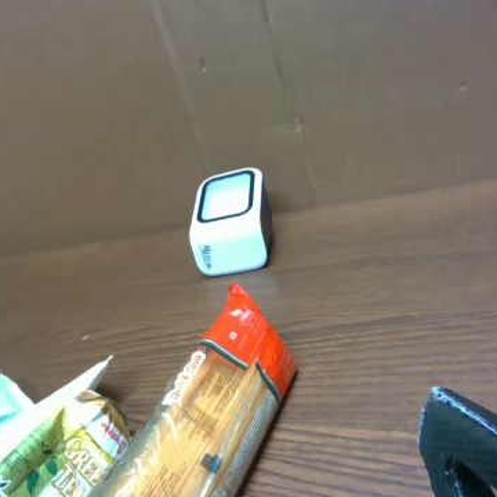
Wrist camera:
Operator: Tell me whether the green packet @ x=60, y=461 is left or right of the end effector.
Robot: left
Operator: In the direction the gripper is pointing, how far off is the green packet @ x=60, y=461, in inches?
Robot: about 5.8 in
